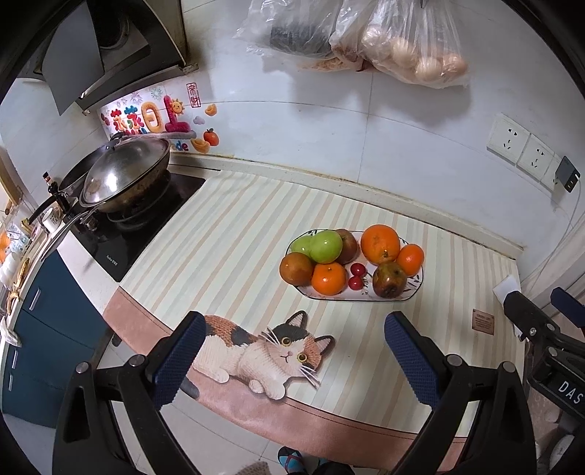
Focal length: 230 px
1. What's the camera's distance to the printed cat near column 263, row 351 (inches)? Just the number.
13.7
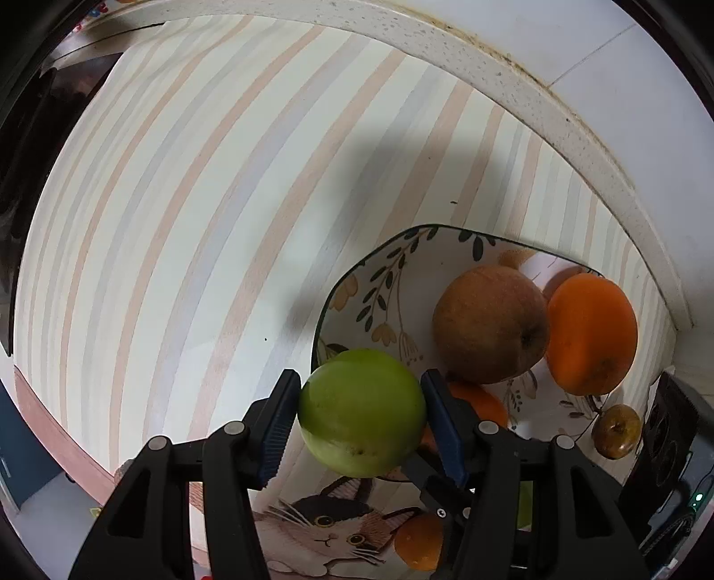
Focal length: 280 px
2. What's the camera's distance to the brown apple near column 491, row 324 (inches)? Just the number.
4.5
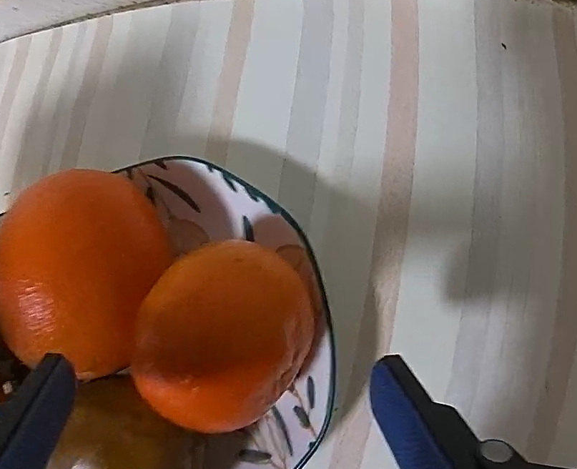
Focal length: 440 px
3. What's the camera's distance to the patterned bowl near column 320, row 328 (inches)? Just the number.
6.1
